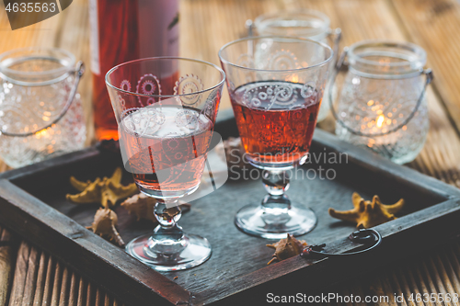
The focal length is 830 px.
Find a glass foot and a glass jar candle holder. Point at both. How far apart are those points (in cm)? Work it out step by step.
Glass foot: at (170, 260), depth: about 57.8 cm
Glass jar candle holder: at (384, 98), depth: about 74.2 cm
Difference in the image plane: about 21.8 cm
Depth difference = 74.2 - 57.8 = 16.4 cm
Distance = sqrt(difference in the image plane^2 + depth difference^2) = sqrt(21.8^2 + 16.4^2) = 27.3 cm
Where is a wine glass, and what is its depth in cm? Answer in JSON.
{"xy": [166, 145], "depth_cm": 54.0}
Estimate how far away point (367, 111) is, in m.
0.75
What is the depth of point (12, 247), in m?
0.60
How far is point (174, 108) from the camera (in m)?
0.54
